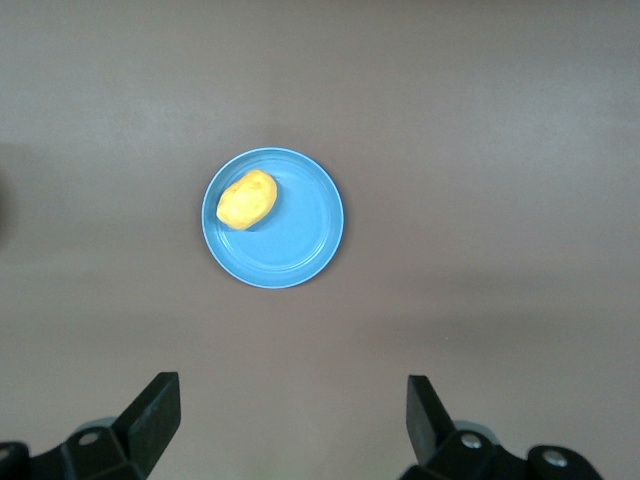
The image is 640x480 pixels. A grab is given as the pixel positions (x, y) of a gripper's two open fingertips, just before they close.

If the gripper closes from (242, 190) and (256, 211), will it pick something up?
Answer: No

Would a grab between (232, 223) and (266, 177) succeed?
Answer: No

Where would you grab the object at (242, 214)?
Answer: [[231, 177], [267, 223]]

